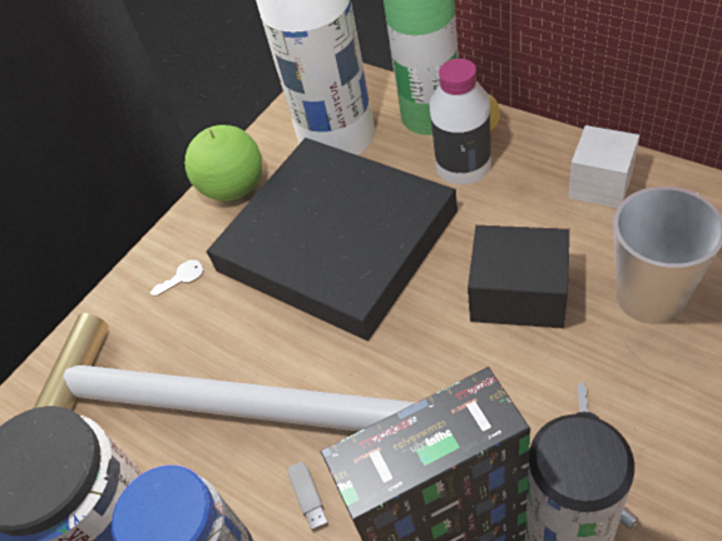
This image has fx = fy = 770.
Q1. camera to the USB stick at column 307, row 495 distance pls
Give it in millimetres.
A1. 535 mm

Q2. camera to the point at column 65, row 383 distance pls
Give it in millimetres.
A2. 604 mm

Q3. camera to the block at column 603, row 167 distance pls
Give it in millimetres.
A3. 624 mm

Q4. camera to the bottle at column 460, row 124 distance pls
Give it in millimetres.
A4. 639 mm

Q5. camera to the hammer at column 197, row 391 distance pls
Give it in millimetres.
A5. 579 mm

Q6. camera to the point at column 428, row 48 distance pls
Give it in millimetres.
A6. 661 mm

Q7. From the camera, how far is the point at column 520, row 204 (millimetres)?
A7. 672 mm

Q8. Estimate the camera's range to the point at column 559, row 252. Give it in millimetres.
A8. 576 mm

